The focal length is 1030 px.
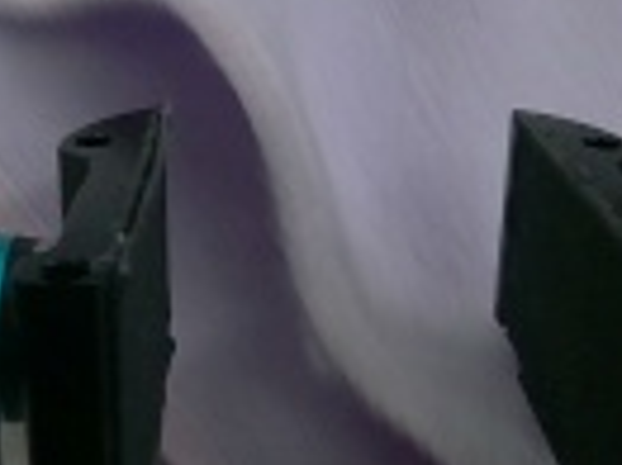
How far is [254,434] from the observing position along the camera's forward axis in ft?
0.37

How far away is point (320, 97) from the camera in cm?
15.8

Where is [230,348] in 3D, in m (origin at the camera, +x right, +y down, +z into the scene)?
(-0.009, 0.013, 0.116)

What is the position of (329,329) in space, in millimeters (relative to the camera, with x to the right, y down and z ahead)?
(2, 11, 116)

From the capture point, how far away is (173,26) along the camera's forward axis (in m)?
0.13

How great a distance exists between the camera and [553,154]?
0.10 meters

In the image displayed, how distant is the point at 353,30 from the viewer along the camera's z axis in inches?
6.64

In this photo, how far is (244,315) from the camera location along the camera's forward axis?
4.67 inches

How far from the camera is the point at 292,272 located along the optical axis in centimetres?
12.0

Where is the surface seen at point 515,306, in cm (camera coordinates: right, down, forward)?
(2.1, 0.7, 10.9)

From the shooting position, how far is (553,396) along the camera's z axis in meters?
0.10

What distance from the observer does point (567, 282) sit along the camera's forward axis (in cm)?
9.3
